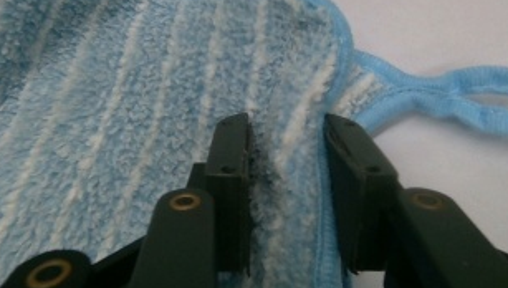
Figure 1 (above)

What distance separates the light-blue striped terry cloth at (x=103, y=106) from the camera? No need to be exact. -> 11cm
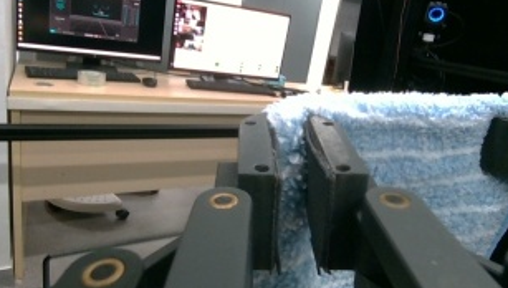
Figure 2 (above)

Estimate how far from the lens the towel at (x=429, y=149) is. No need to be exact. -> 15cm
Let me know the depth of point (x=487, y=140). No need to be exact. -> 15cm
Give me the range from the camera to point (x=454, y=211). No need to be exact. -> 16cm
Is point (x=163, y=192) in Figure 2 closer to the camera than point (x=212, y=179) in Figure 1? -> No
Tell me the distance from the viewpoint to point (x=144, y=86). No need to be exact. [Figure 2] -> 150cm
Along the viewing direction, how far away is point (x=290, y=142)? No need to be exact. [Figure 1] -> 9cm
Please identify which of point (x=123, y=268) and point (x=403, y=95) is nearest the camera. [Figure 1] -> Point (x=123, y=268)
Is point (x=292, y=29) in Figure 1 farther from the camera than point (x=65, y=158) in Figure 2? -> No
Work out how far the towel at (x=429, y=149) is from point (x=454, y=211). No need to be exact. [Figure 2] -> 3cm
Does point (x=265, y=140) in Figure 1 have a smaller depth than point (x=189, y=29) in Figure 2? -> Yes
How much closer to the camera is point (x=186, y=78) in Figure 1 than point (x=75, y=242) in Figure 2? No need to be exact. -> 150cm
